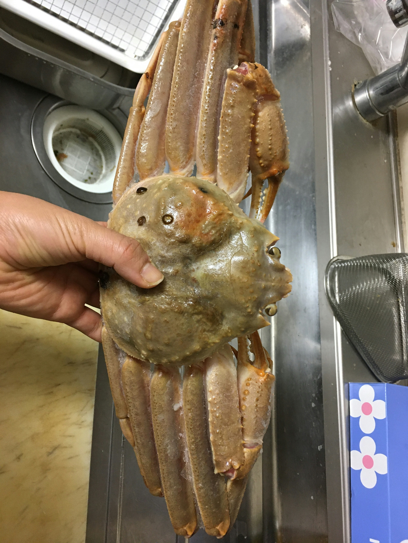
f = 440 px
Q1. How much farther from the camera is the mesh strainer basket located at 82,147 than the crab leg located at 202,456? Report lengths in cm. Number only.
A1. 24.0

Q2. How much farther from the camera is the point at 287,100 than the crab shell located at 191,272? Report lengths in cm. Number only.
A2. 16.6

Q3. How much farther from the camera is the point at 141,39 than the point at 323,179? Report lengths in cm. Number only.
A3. 8.6

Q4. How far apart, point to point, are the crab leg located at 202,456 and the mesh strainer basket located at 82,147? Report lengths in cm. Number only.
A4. 41.2

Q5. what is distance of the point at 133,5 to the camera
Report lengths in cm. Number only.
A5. 46.6

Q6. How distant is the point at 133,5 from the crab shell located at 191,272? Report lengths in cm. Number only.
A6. 33.9

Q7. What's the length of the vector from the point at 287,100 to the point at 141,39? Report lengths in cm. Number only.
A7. 18.1

